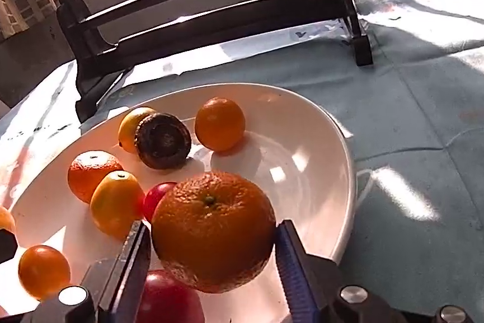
**Does the large orange near (215, 223) come in narrower than 30 millimetres?**
No

**Which side of the image would the white oval plate near (296, 153) move toward on its way to the large orange near (215, 223), the left or the right?**
left

**Determine whether the white oval plate near (296, 153) is down or up from the large orange near (215, 223) in the image.**
up

**The white oval plate near (296, 153) doesn't move, so does the large orange near (215, 223) have to travel farther from the camera or closer to the camera to get to it?**
farther

